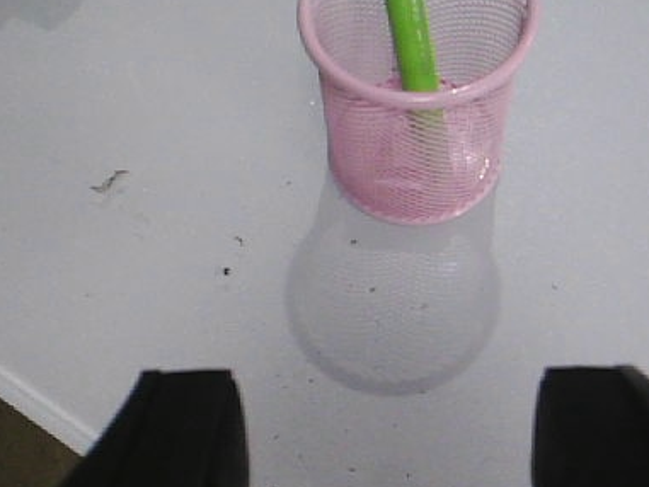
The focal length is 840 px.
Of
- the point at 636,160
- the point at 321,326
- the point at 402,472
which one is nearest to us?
the point at 402,472

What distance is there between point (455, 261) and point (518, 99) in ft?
0.31

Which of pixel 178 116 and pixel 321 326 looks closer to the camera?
pixel 321 326

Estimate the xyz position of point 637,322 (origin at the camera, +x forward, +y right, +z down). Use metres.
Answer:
(0.349, 0.132, 0.033)

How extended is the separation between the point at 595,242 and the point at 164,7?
254mm

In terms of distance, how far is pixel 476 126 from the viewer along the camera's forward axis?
0.32m

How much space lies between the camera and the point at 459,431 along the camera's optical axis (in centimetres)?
33.5

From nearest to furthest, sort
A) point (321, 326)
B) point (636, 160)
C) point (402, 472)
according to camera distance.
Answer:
point (402, 472)
point (321, 326)
point (636, 160)

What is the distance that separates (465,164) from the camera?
340 millimetres

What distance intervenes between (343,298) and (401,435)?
6.3 centimetres

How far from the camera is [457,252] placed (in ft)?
1.21

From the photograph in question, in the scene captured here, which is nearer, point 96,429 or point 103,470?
point 103,470

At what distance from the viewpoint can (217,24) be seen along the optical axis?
44.1 cm

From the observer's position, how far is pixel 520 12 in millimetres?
313

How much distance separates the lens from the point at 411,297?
0.36 m

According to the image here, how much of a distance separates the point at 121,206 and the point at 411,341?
14.9 centimetres

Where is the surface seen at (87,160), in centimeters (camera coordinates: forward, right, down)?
(40.7, -11.3, -4.0)

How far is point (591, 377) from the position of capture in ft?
0.36

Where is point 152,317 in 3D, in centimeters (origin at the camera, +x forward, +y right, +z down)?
(36.8, -7.4, 3.2)

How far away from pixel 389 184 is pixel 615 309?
11.0 centimetres

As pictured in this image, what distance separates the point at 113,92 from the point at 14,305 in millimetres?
117

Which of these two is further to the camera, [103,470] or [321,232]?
[321,232]

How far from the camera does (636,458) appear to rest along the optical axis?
9.5 cm
